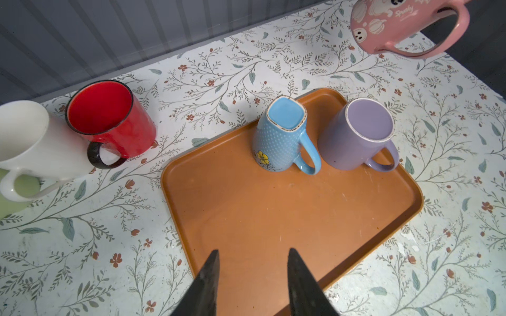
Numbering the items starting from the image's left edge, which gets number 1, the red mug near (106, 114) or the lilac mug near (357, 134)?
the red mug
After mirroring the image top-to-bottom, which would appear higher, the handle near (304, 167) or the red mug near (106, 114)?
the handle
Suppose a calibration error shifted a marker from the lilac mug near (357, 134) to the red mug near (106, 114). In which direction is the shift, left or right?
left
